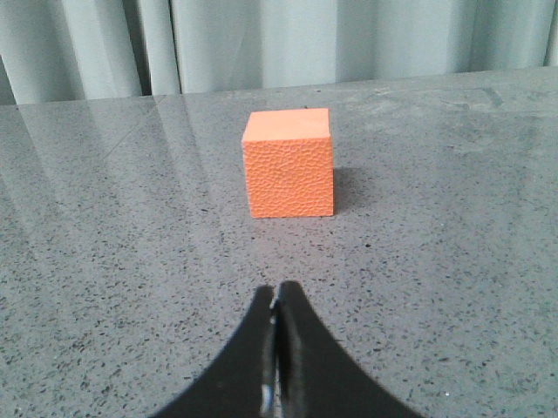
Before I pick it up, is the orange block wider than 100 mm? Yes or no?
no
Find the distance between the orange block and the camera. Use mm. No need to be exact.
I'd say 277 mm.
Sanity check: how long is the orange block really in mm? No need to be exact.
It's about 83 mm long.
